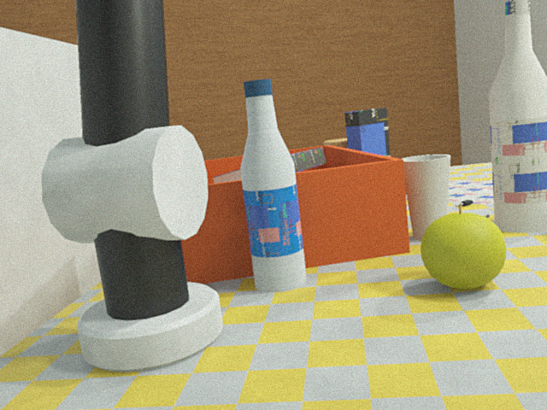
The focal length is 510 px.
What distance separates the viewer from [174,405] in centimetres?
36.3

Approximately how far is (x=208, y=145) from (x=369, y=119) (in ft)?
7.61

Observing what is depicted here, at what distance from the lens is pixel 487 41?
3.74 metres

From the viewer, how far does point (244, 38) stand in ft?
10.77

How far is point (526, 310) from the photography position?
1.471 feet

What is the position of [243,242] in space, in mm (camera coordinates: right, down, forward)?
(-37, 45, 625)

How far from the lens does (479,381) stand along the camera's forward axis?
0.35 meters

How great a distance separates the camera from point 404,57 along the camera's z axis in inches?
150.37

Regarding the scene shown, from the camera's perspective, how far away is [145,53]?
43.0 cm

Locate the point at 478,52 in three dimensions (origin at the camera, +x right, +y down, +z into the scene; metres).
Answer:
(1.531, -1.141, 3.832)

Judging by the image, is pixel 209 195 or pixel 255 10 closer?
pixel 209 195

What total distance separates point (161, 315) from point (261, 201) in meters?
0.17

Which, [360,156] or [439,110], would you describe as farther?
[439,110]

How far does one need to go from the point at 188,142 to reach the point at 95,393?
217 mm

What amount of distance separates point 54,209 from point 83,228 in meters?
0.03

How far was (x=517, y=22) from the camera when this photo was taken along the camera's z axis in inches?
25.85

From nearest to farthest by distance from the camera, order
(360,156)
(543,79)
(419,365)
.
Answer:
(419,365) → (543,79) → (360,156)
